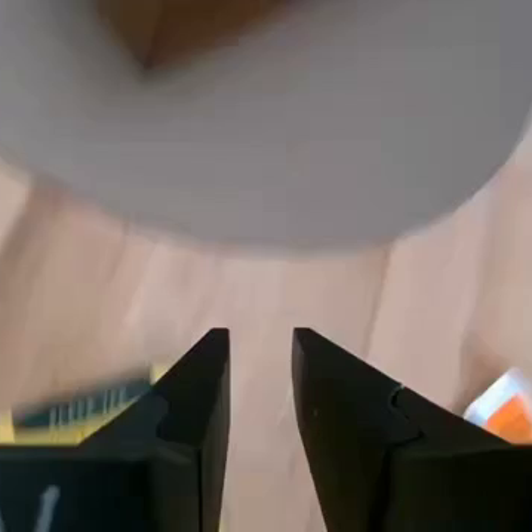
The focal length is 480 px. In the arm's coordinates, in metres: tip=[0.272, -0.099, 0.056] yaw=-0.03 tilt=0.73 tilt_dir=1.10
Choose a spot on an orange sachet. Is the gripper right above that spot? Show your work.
Orange sachet: pixel (504, 406)
Spot straight below the gripper: (182, 375)
Gap right in the image ≈ 0.141 m
Gap up in the image ≈ -0.010 m
Image right, in the arm's axes = (cos(yaw), sin(yaw)) = (cos(-0.03), sin(-0.03)) = (1.000, -0.030)
Image up, in the arm's axes = (-sin(yaw), cos(yaw)) = (0.030, 1.000)
Move = gap right × image right + gap up × image up = 0.141 × (1.000, -0.030) + (-0.010) × (0.030, 1.000) = (0.141, -0.014) m
New position = tip + move = (0.272, -0.099) + (0.141, -0.014) = (0.413, -0.113) m
Distance to move = √(0.141² + (-0.014)²) = 0.142 m
Lined up (within 0.02 m)? 0.142 ≥ 0.02, so no
